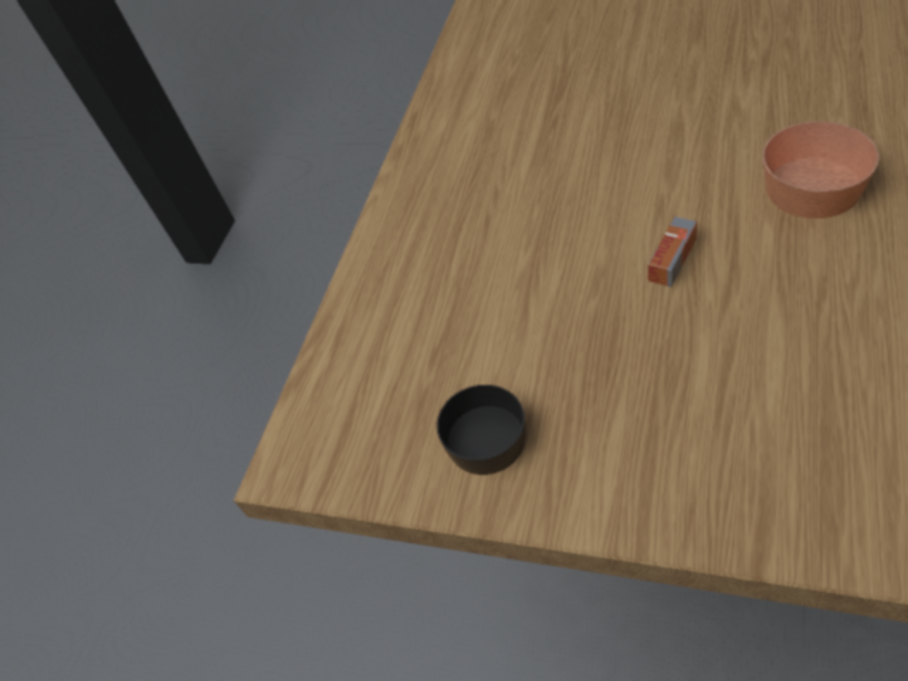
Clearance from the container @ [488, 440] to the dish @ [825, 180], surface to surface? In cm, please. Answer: 27.1 cm
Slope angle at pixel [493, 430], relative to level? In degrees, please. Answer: 0°
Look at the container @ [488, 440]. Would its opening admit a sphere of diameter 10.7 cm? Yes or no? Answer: No
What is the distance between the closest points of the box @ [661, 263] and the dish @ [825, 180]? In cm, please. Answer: 6.7 cm
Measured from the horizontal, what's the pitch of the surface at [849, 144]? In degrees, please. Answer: 80°
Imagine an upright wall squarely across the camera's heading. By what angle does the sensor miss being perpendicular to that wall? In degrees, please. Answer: 40°
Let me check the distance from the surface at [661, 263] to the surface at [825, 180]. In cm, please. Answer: 16.6 cm
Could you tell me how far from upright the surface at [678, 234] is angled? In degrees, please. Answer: 89°
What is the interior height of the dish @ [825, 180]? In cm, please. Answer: 3.2 cm
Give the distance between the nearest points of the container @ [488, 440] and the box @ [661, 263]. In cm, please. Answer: 15.3 cm
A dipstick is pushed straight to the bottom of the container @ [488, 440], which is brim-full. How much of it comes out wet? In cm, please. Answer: 2.3 cm
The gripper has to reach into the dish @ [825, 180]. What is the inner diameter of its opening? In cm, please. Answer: 8.1 cm
